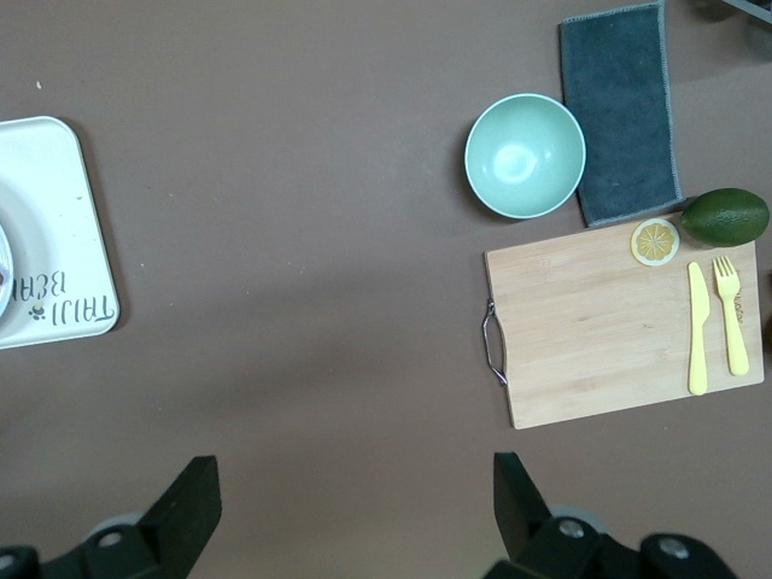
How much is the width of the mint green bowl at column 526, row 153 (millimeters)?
Approx. 133 mm.
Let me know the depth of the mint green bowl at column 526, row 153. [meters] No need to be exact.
Approx. 0.55 m.
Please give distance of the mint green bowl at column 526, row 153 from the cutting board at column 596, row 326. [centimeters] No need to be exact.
Approx. 23 cm.
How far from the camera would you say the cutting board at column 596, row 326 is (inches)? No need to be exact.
Approx. 23 in.
